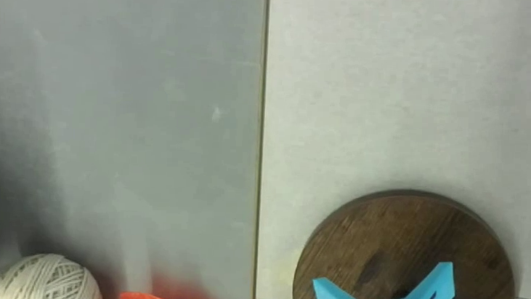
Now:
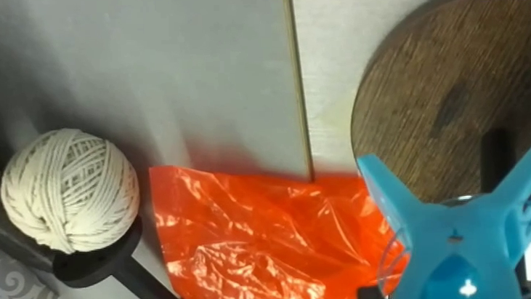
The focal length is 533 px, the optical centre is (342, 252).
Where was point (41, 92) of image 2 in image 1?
[38, 223]
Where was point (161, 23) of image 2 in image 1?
[159, 185]
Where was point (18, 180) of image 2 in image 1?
[4, 289]
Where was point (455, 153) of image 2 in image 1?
out of view
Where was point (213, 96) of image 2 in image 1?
[186, 242]
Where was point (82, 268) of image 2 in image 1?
out of view
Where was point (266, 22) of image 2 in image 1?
[240, 195]
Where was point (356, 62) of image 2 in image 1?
[302, 231]
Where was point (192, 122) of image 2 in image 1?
[163, 261]
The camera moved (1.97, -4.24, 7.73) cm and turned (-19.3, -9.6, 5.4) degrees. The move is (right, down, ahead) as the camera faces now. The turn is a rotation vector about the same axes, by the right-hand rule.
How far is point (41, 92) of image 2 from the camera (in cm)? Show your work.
Match in image 1: (38, 223)
Lens distortion: small
With the camera's turn undone = (38, 223) rotated by (19.3, 9.6, -5.4) degrees = (122, 68)
Disparity in x = 122 - 41 = 81 px
Pixels from centre = 122 - 342 = -220 px
Depth = (focal length * move right - pixels from centre * move ahead) / disparity = (533 * 1.97 - (-220) * 7.73) / 81 = (1050.01 - (-1700.6)) / 81 = 2750.61 / 81 = 34.0 cm
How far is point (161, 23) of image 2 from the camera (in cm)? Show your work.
Match in image 1: (159, 185)
Lens distortion: small
With the camera's turn undone = (159, 185) rotated by (19.3, 9.6, -5.4) degrees = (227, 10)
Disparity in x = 227 - 161 = 66 px
Pixels from centre = 227 - 342 = -115 px
Depth = (focal length * move right - pixels from centre * move ahead) / disparity = (533 * 1.97 - (-115) * 7.73) / 66 = (1050.01 - (-888.95)) / 66 = 1938.96 / 66 = 29.4 cm
